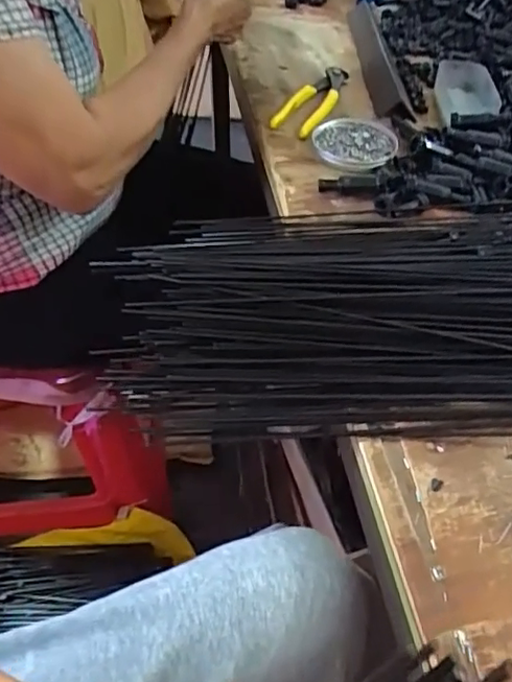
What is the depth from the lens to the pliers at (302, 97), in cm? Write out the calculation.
Opposite edges: (334, 66), (275, 129)
True size across the line of sight ≈ 10.3 cm
Size in the image = √((334 - 275)² + (129 - 66)²) = 86 px
Focal length ≈ 600 px
Distance = focal length · true size / size in the image = 600 · 10.3 / 86 = 71.9 cm
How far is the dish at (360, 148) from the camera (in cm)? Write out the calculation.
Opposite edges: (310, 140), (398, 146)
True size across the line of sight ≈ 9.8 cm
Size in the image = √((398 - 310)² + (146 - 140)²) = 88 px
Distance = focal length · true size / size in the image = 600 · 9.8 / 88 = 66.8 cm
